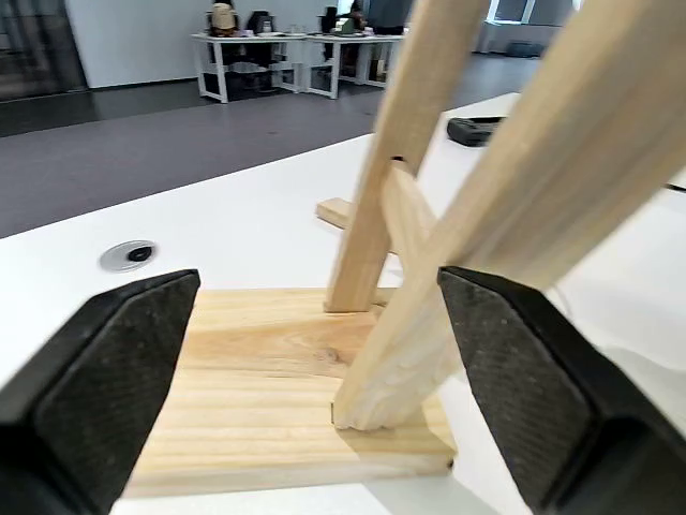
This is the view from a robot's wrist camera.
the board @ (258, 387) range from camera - 220 mm
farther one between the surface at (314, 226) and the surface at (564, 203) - the surface at (314, 226)
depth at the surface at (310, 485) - 188 mm
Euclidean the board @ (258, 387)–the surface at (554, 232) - 194 mm
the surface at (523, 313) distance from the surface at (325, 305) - 232 mm
